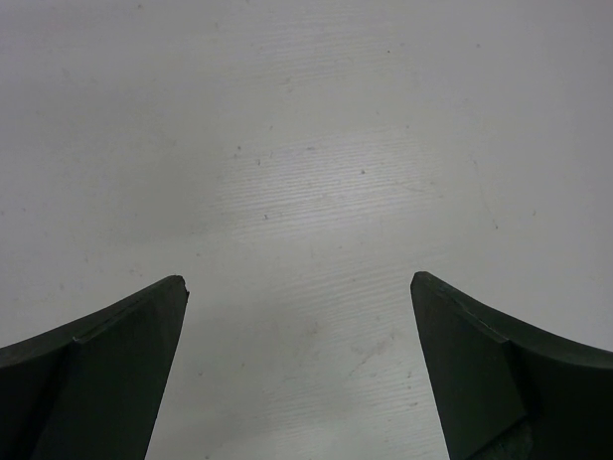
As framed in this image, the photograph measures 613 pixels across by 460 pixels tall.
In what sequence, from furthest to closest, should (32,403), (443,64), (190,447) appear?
(443,64)
(190,447)
(32,403)

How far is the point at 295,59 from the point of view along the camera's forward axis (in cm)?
32.2

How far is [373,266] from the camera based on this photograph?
1.040ft

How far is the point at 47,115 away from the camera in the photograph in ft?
0.984

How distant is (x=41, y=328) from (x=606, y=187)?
0.480m

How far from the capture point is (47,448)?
74mm

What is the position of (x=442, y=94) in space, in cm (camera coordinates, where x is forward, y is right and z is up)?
(33.3, 11.7, 11.6)

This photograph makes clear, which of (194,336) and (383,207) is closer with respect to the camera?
(194,336)

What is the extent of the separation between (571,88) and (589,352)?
0.363 metres

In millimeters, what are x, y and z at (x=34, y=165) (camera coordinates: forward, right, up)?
(297, -206, 49)

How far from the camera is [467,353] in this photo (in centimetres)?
9.5

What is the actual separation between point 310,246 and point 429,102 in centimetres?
16.0

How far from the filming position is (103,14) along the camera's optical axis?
0.309 metres

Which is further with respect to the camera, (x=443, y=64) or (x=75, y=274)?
(x=443, y=64)

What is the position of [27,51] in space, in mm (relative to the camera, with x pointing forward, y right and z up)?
(302, -214, 137)

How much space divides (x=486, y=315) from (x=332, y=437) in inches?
9.95

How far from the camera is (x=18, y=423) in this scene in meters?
0.066

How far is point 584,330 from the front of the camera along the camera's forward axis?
33.1 centimetres

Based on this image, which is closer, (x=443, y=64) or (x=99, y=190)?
(x=99, y=190)

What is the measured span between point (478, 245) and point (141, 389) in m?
0.291

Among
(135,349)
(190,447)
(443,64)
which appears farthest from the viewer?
(443,64)

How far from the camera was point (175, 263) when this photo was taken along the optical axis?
11.90 inches
